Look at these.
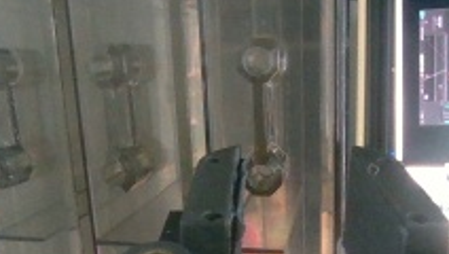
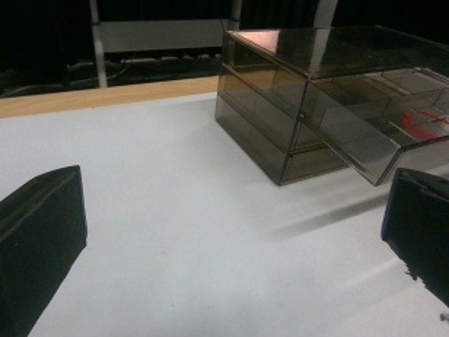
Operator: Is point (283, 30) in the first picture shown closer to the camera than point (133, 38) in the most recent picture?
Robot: Yes
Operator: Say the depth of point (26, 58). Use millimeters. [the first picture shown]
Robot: Approximately 121 millimeters
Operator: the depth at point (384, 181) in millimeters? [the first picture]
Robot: Approximately 82 millimeters
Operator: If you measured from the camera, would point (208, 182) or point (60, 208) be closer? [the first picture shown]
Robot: Point (208, 182)
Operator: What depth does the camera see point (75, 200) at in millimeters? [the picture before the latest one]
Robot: Approximately 125 millimeters
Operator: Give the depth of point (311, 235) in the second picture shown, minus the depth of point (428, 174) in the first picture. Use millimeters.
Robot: -1419 millimeters
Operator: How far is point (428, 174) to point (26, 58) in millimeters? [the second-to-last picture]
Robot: Approximately 1765 millimeters
